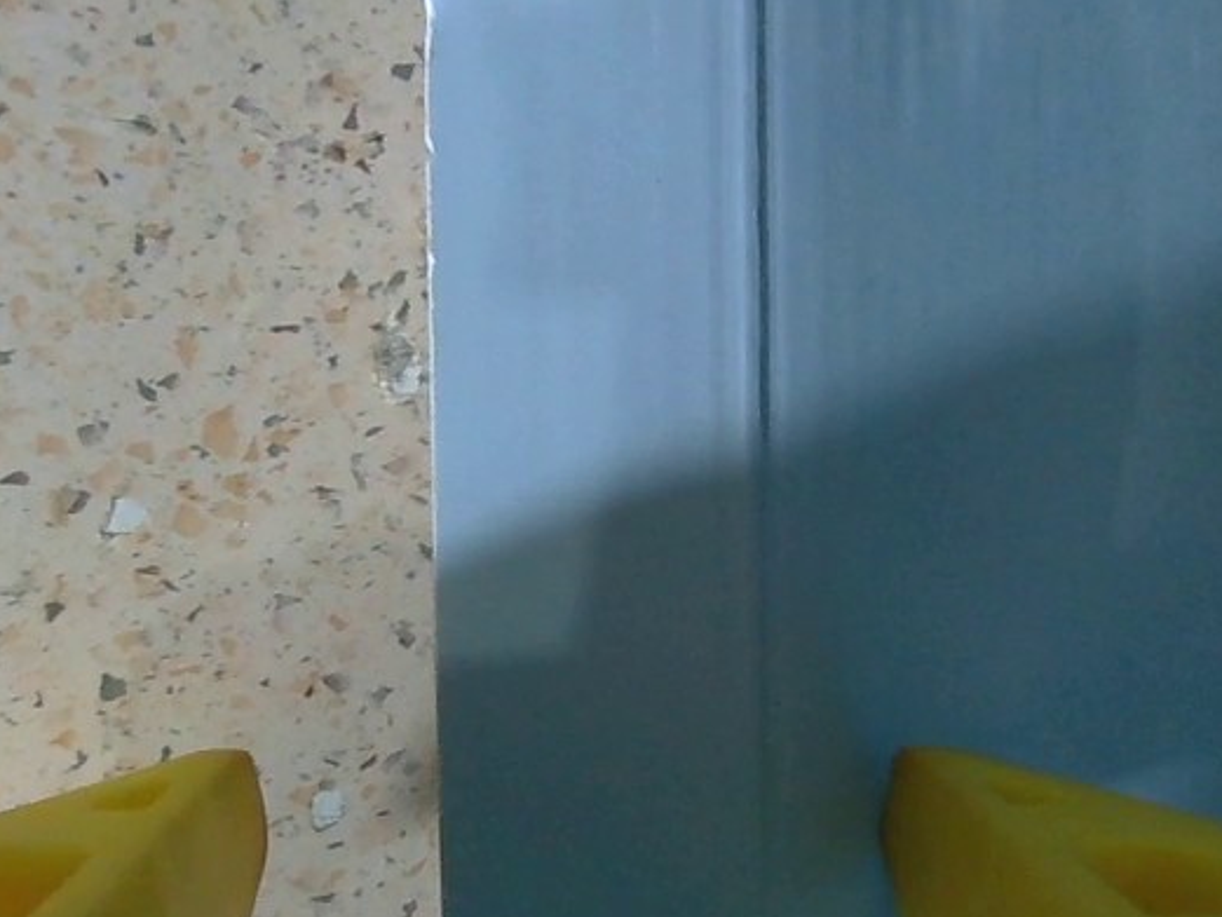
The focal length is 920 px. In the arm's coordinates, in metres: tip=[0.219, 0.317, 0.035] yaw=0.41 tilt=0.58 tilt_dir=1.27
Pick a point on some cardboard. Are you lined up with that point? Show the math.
Cardboard: pixel (861, 352)
Spot straight below the gripper: (573, 796)
Offset right in the picture ≈ 0.033 m
Offset up in the picture ≈ 0.045 m
Picture right, in the arm's axes = (cos(yaw), sin(yaw)) = (cos(0.41), sin(0.41)) = (0.917, 0.399)
Picture up, in the arm's axes = (-sin(yaw), cos(yaw)) = (-0.399, 0.917)
Move = offset right × picture right + offset up × picture up = 0.033 × (0.917, 0.399) + 0.045 × (-0.399, 0.917) = (0.012, 0.054) m
Target = tip + move = (0.219, 0.317) + (0.012, 0.054) = (0.231, 0.371) m
Length of the move = √(0.012² + 0.054²) = 0.055 m
Lined up (within 0.02 m)? 0.055 ≥ 0.02, so no
